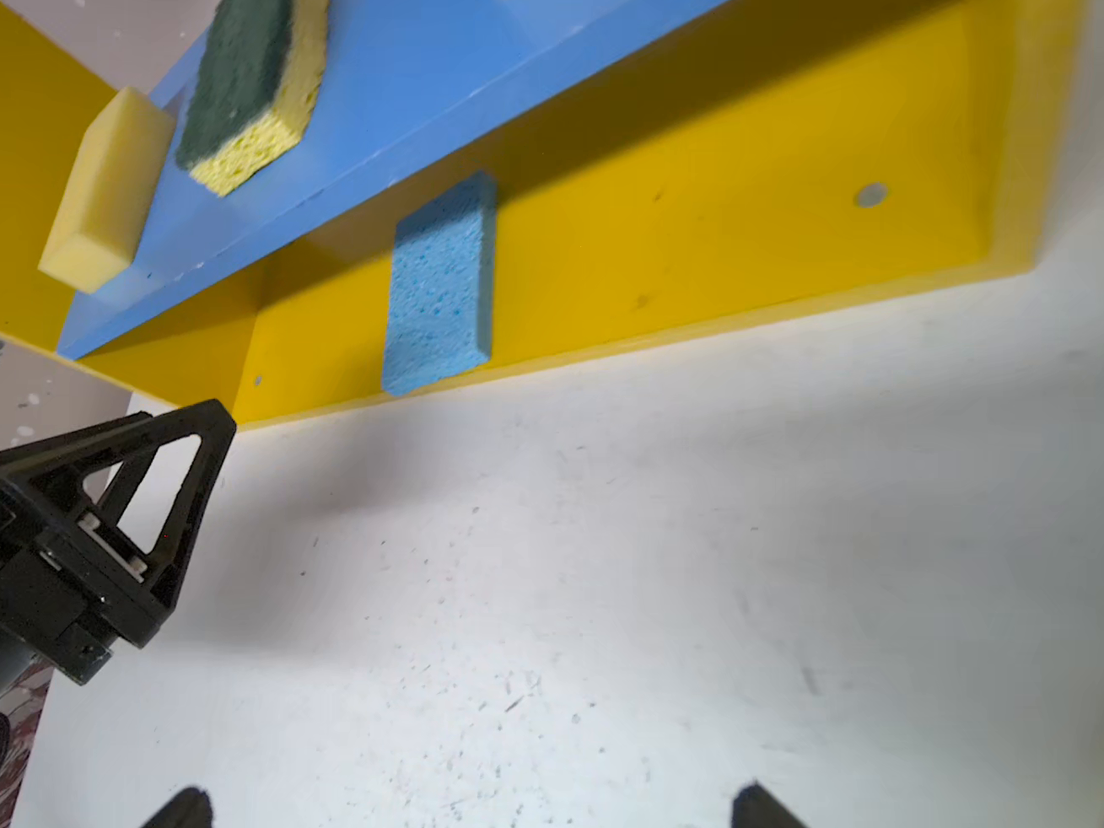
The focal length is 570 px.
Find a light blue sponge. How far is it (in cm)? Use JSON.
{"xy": [438, 327], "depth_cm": 32.9}
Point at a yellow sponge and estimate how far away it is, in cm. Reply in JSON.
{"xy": [100, 215], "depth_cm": 31.9}
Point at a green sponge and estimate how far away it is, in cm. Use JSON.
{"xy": [252, 99], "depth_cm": 21.2}
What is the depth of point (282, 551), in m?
0.41
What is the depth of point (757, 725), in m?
0.20
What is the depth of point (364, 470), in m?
0.38
